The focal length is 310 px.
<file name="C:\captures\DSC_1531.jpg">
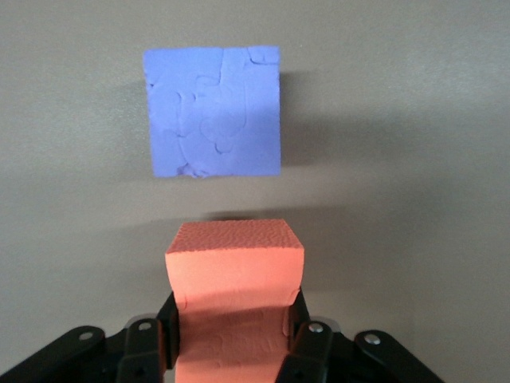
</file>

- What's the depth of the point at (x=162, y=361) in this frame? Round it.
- 9 cm
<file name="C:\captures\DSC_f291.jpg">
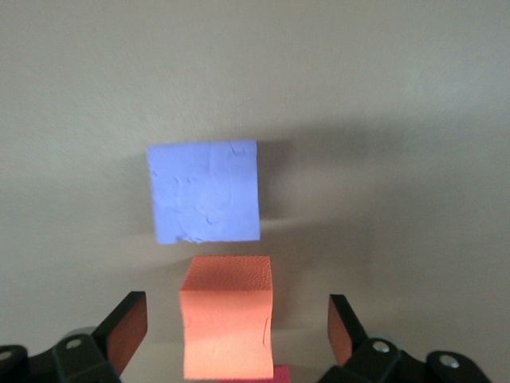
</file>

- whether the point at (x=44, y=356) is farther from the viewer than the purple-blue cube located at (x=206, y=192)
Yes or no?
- no
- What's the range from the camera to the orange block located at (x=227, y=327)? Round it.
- 19 cm
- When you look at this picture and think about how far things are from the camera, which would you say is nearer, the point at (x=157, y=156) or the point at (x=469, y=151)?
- the point at (x=157, y=156)
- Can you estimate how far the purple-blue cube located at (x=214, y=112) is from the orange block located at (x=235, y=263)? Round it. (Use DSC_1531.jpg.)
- 7 cm
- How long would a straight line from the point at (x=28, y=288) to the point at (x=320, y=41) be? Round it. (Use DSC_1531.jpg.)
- 27 cm
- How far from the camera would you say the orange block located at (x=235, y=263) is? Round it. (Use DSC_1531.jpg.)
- 13 cm
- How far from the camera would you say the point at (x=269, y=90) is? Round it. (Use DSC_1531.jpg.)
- 14 cm
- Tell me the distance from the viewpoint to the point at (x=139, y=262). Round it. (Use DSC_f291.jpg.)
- 25 cm
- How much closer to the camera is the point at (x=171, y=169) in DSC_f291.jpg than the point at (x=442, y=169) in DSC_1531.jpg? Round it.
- 3 cm
